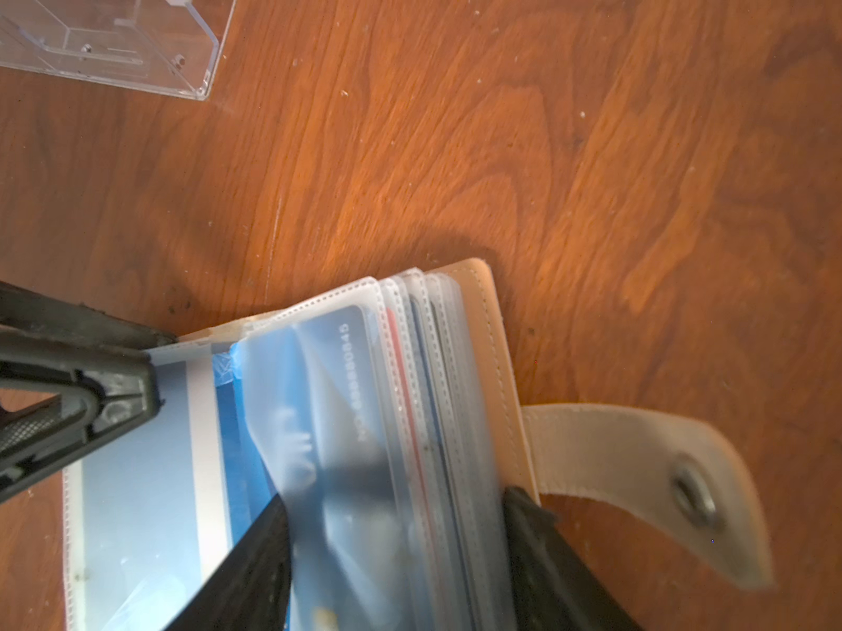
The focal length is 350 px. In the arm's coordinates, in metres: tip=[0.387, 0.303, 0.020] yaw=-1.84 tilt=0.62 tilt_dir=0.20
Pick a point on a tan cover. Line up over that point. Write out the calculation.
Tan cover: pixel (493, 350)
Going straight down, the gripper lands at: (404, 511)
Error right in the picture ≈ 0.024 m
Error up in the picture ≈ 0.041 m
Picture right, in the arm's axes = (cos(yaw), sin(yaw)) = (cos(-1.84), sin(-1.84)) = (-0.266, -0.964)
Picture up, in the arm's axes = (-sin(yaw), cos(yaw)) = (0.964, -0.266)
Move = error right * picture right + error up * picture up = 0.024 * (-0.266, -0.964) + 0.041 * (0.964, -0.266) = (0.033, -0.034) m
Goal = tip + move = (0.387, 0.303) + (0.033, -0.034) = (0.420, 0.269) m
Distance to move = sqrt(0.033^2 + (-0.034)^2) = 0.047 m
Lined up before moving (within 0.02 m)? 0.047 >= 0.02, so no
